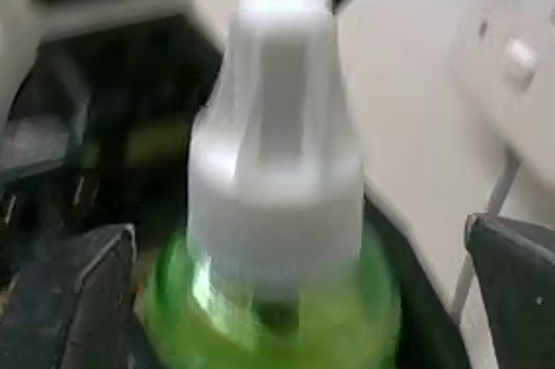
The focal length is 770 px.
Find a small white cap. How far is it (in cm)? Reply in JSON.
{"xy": [274, 147], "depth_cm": 9.7}
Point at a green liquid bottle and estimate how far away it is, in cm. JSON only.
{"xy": [270, 303], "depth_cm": 11.2}
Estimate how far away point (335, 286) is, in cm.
11.6
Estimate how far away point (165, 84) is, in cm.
16.3
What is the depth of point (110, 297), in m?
0.088
